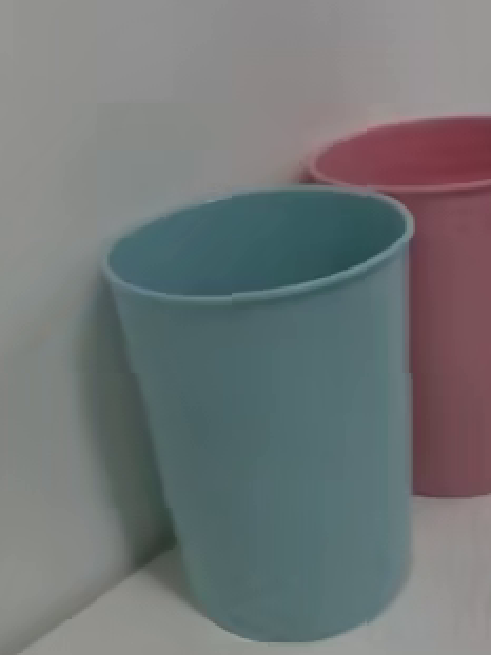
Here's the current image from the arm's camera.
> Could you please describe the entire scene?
A light blue, open-topped bin with a rolled rim stands in the foreground on a pale surface. Behind it to the right is a similar pink bin, cut off by the edge of the image. A plain, whitish wall fills the background and the left side.
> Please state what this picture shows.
The picture shows a light blue bin and a partly visible pink bin standing on a pale surface beside a white wall.
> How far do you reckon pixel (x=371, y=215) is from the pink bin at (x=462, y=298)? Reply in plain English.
Best guess: 7.9 cm.
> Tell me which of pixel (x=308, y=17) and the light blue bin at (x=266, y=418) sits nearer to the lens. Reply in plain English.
It's the light blue bin at (x=266, y=418).
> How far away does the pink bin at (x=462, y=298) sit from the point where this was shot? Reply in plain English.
About 50.8 cm from the camera.
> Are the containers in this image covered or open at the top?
Open at the top
